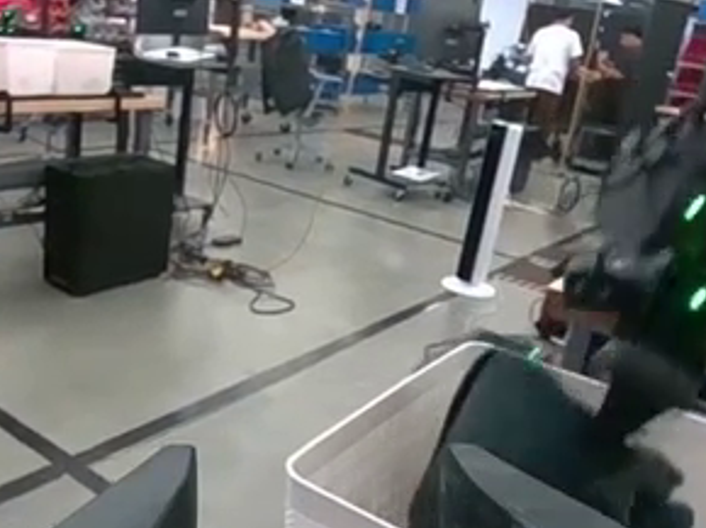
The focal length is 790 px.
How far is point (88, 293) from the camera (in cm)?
378.0
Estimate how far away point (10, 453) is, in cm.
250.5
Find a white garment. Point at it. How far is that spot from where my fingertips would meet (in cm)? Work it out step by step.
Where the fingertips would meet: pixel (329, 484), depth ≈ 11.0 cm
White garment: pixel (556, 49), depth ≈ 546.0 cm
Ahead = object depth - fingertip depth = 546.0 - 11.0 = 535.0 cm
Right of the fingertips ≈ 208.1 cm
Down from the fingertips ≈ -209.1 cm
Straight-line distance = √(ahead² + right² + down²) = √(535.0² + 208.1² + (-209.1)²) = 610.9 cm
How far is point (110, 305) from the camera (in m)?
3.690
